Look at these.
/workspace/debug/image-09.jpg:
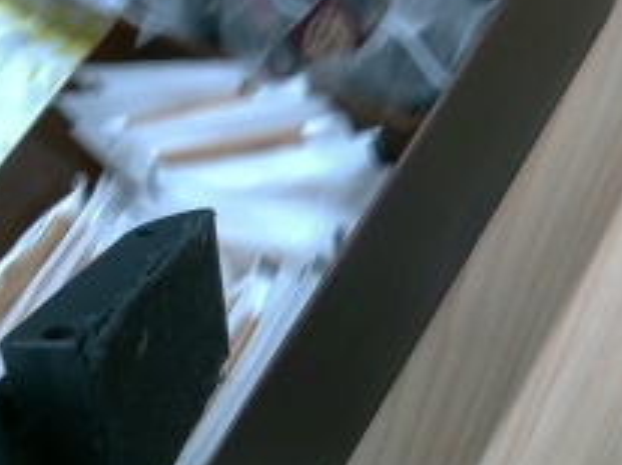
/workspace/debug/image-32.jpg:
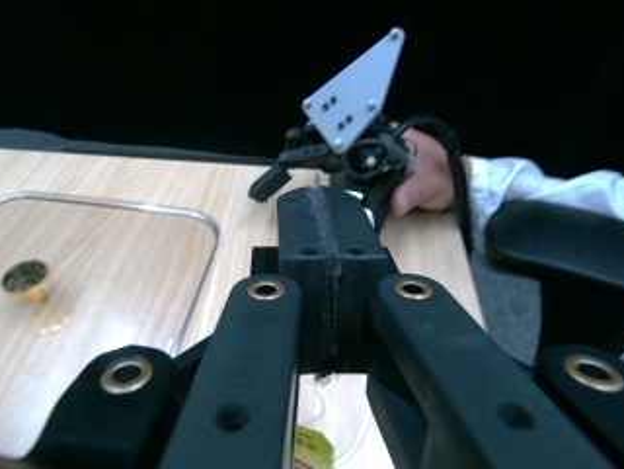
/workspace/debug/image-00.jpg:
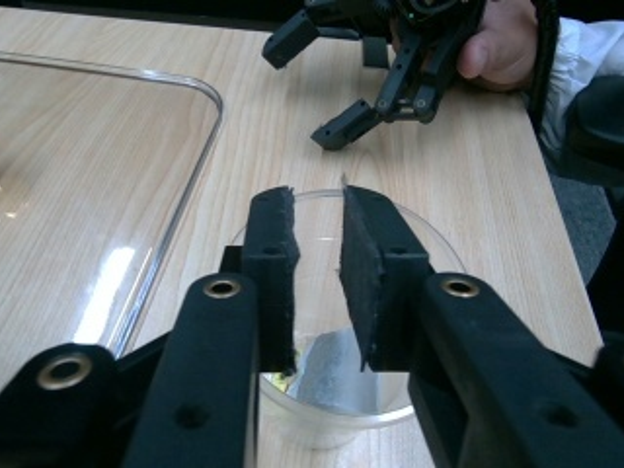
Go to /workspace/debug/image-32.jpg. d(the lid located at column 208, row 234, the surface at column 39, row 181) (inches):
8.3
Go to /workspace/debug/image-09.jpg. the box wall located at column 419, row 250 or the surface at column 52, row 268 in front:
box wall located at column 419, row 250
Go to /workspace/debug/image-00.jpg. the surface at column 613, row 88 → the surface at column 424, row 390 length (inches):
12.3
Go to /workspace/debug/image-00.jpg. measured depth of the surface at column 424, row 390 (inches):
3.2
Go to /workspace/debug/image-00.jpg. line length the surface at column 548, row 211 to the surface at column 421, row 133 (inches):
3.8
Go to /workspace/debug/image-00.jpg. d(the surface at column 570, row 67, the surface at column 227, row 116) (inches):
9.6
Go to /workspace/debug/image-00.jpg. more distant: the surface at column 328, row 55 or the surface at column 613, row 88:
surface at column 328, row 55
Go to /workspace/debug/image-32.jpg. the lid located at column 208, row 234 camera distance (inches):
15.5
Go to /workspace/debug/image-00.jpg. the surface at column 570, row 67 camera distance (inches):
12.0
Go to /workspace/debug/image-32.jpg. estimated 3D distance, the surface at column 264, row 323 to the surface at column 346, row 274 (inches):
1.0
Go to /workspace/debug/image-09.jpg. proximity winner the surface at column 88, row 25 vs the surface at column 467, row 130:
surface at column 467, row 130
